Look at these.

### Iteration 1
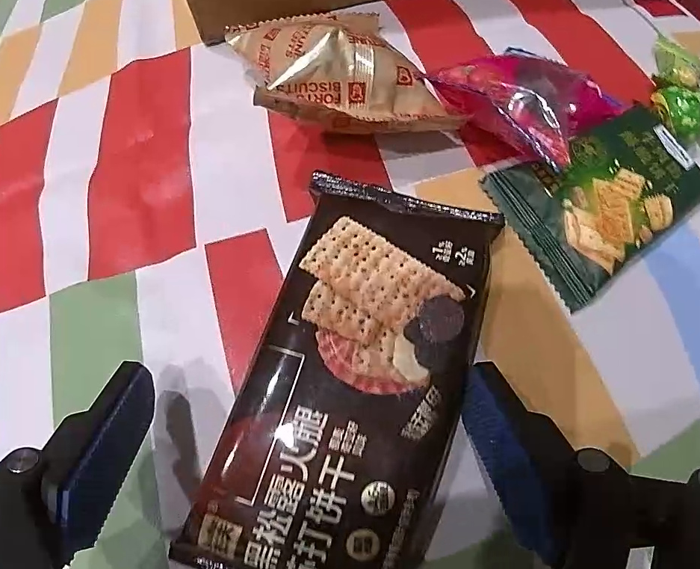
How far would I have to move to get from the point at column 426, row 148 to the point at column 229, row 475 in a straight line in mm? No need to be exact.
123
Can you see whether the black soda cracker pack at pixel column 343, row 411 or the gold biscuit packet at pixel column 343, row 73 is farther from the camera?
gold biscuit packet
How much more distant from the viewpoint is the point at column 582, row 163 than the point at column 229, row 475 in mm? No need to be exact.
38
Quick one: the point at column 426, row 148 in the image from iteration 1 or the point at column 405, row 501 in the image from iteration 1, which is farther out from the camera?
point at column 426, row 148 in the image from iteration 1

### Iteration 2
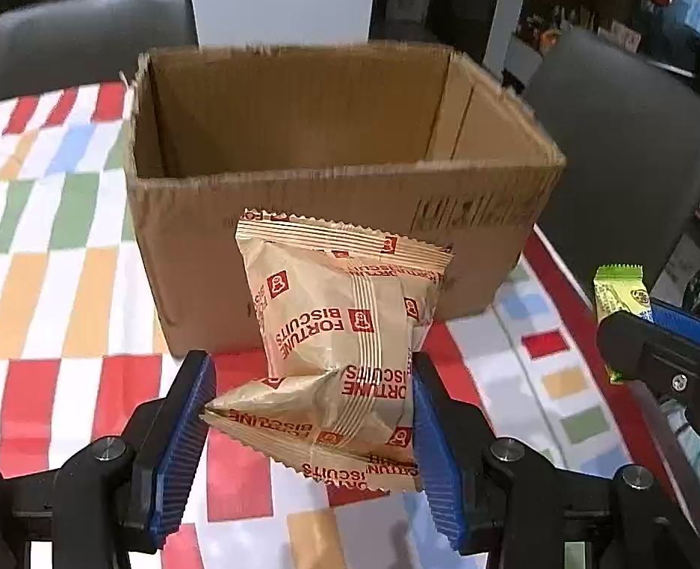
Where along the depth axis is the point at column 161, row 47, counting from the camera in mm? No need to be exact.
610
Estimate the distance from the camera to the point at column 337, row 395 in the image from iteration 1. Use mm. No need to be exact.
109
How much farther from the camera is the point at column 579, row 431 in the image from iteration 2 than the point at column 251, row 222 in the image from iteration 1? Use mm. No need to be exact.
141
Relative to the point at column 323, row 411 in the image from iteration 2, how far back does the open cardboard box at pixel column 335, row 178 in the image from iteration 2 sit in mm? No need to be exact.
96
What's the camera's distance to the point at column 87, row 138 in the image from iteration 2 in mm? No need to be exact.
442
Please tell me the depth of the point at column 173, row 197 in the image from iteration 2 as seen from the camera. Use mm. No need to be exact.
183
